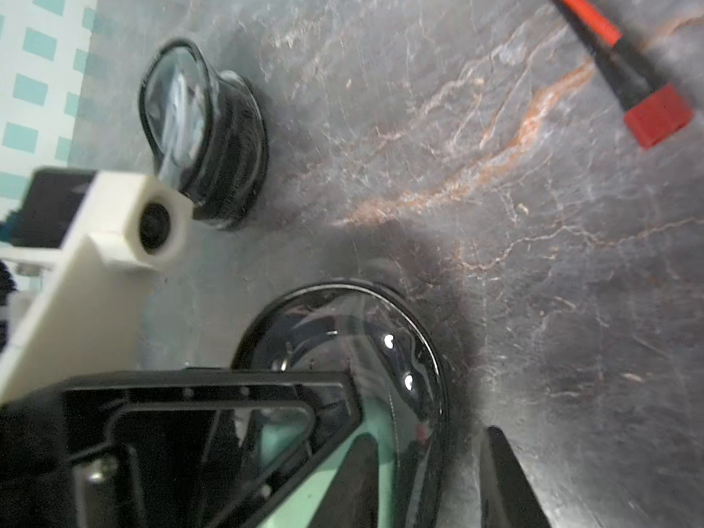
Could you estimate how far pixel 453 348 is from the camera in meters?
0.14

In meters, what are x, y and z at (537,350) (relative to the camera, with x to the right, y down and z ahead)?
(0.059, 0.026, 0.115)

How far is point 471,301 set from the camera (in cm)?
13.3

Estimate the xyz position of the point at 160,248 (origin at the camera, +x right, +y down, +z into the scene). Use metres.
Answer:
(-0.074, -0.006, 0.172)

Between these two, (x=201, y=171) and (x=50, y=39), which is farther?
(x=50, y=39)

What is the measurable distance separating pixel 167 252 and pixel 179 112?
9.1 cm

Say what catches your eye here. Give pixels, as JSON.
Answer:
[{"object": "clear black-rimmed zip pouch", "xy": [406, 363]}, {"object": "smaller clear-faced black pouch", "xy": [183, 109]}, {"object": "teal plug adapter", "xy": [291, 525]}]

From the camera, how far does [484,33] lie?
0.14 metres

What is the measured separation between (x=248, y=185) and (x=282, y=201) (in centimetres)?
2.5

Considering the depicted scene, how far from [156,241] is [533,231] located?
14.6 cm

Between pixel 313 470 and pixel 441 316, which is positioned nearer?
pixel 313 470

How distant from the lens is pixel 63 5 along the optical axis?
0.60 m

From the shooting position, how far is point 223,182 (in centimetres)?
22.4

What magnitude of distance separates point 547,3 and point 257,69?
0.607 feet

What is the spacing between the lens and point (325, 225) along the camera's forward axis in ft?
0.63

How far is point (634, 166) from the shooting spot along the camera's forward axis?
0.10m

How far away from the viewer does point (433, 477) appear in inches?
5.04
